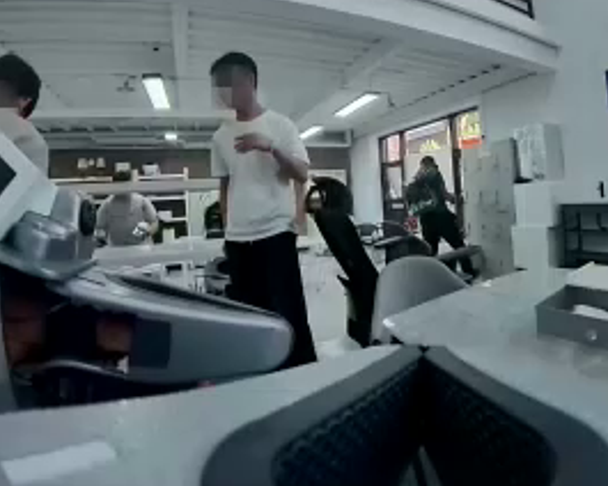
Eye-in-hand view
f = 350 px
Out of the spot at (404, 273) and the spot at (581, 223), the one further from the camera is the spot at (581, 223).
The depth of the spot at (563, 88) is 2.86 m.
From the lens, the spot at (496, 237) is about 3.70 m away.
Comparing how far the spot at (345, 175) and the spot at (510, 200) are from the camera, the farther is the spot at (345, 175).
